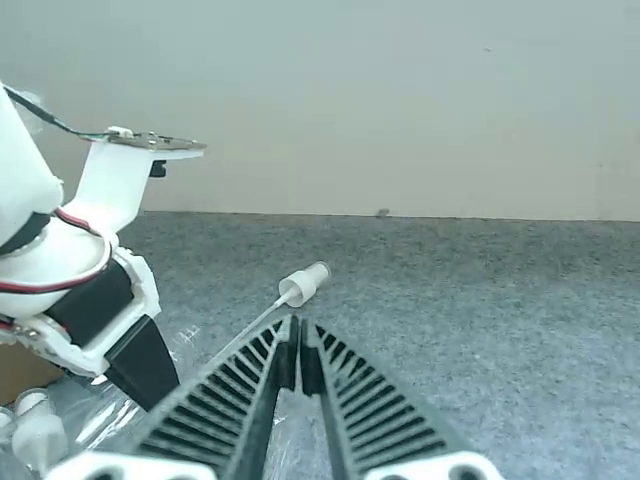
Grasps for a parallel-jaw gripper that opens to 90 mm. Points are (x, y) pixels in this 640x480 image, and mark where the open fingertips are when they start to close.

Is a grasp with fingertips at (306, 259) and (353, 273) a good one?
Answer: No

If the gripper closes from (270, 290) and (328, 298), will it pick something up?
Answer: Yes

